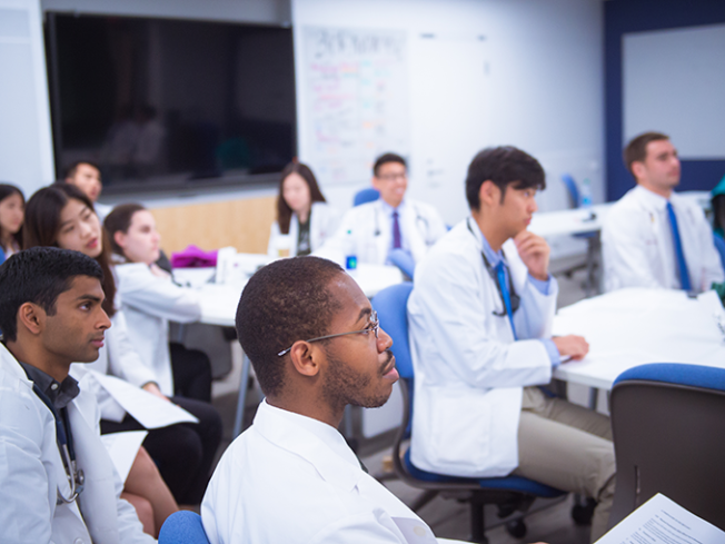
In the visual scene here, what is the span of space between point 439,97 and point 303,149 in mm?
1793

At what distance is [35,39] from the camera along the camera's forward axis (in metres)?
4.55

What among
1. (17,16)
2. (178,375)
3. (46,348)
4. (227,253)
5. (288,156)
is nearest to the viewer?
(46,348)

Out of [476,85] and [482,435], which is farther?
[476,85]

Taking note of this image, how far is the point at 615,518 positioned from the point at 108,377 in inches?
60.9

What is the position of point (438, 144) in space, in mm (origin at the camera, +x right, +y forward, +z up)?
(783, 7237, 1316)

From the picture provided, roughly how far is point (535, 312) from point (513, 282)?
131mm

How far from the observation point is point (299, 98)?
240 inches

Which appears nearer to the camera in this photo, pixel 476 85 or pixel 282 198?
pixel 282 198

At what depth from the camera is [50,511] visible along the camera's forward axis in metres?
1.29

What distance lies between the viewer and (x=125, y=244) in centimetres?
310

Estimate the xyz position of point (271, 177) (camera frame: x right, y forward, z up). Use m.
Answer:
(-0.78, 6.05, 0.82)

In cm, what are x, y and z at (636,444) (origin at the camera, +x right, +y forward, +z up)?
(59, 152, -37)

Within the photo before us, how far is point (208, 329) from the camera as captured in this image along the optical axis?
4.06 metres

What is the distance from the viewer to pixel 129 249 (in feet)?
10.2

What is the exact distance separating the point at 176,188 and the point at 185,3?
4.70 feet

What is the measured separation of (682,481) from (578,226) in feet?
14.1

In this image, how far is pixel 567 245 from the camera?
8456mm

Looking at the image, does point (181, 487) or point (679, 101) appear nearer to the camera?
point (181, 487)

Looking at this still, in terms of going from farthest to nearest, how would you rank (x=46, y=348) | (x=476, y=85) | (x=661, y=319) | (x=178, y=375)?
(x=476, y=85) → (x=178, y=375) → (x=661, y=319) → (x=46, y=348)

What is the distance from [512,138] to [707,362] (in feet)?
20.6

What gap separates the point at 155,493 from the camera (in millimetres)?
1878

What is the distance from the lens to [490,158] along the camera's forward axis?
2.24 metres
